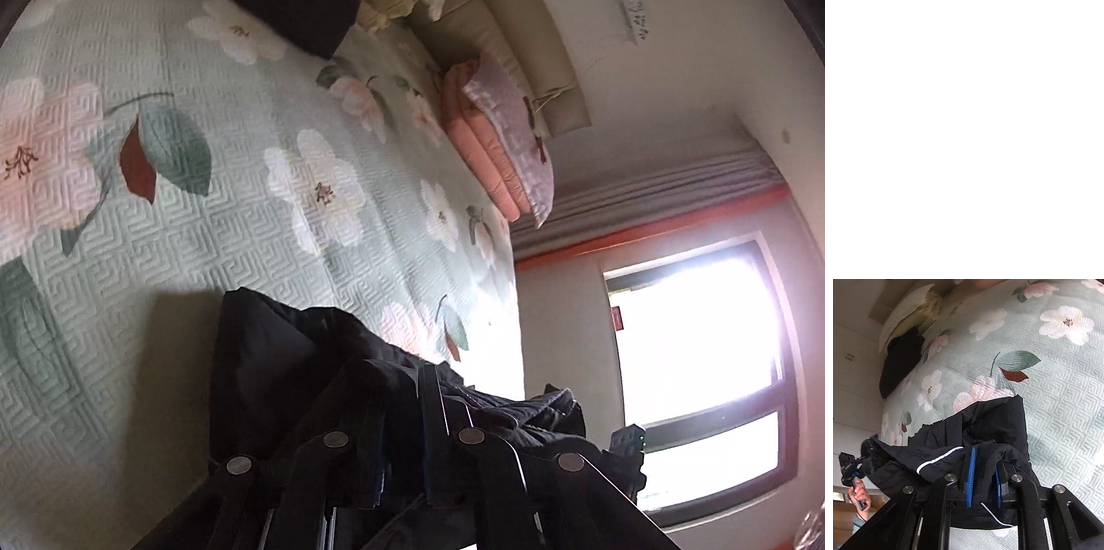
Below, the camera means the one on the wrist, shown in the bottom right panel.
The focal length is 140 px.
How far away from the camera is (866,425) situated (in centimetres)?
128.7

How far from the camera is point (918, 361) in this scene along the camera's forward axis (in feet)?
2.72

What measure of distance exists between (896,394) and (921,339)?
0.45 metres

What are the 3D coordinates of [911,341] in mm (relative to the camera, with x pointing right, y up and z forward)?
(-426, 522, 861)

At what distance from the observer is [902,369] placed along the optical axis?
0.88 metres

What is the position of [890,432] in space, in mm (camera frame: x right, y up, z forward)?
(-570, -128, 894)

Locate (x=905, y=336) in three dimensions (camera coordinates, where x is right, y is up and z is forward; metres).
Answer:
(-0.524, 0.619, 0.920)

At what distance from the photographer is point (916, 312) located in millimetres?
770

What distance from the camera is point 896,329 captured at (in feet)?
2.90

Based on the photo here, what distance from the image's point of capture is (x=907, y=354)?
0.85 meters

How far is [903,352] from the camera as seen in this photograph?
0.88m

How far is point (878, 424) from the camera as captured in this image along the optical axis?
1.40m

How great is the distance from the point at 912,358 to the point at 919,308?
0.40 metres

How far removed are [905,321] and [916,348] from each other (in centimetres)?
31.7

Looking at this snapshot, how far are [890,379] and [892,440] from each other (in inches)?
18.55

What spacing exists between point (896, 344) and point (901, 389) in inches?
16.99

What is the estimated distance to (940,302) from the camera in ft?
3.18
